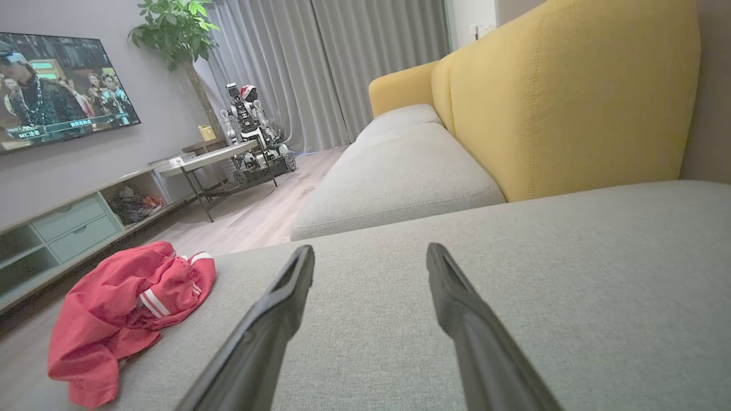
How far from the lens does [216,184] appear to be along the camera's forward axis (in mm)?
3369

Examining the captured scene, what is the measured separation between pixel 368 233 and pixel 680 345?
39.5 centimetres

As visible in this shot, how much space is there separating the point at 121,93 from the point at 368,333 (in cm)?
325.6

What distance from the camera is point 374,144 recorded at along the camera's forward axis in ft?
4.067

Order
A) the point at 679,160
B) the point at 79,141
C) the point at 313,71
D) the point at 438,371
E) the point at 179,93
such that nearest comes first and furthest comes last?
the point at 438,371, the point at 679,160, the point at 79,141, the point at 179,93, the point at 313,71

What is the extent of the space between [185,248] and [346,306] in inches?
74.62

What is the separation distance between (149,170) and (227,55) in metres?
2.210

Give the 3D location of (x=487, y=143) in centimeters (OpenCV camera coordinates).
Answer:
(33.2, -23.3, 76.5)

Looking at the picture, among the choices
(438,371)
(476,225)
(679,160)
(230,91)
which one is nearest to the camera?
(438,371)

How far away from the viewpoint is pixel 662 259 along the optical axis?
0.273 metres

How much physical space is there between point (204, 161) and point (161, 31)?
178.2 cm

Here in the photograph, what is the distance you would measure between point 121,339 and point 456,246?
1.481 feet

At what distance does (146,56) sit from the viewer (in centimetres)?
270.2

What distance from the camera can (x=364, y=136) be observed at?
5.494 ft

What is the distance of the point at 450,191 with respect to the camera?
665mm

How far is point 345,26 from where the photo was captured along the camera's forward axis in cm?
322.5

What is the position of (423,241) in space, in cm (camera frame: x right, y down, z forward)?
(8.5, 1.8, 41.8)

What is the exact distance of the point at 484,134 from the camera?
795 mm

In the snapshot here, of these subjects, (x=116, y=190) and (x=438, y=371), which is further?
(x=116, y=190)

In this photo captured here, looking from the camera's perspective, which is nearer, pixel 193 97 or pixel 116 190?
pixel 116 190

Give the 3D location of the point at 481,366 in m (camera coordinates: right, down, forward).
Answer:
(0.027, 0.032, 0.065)

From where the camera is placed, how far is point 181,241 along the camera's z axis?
1961mm
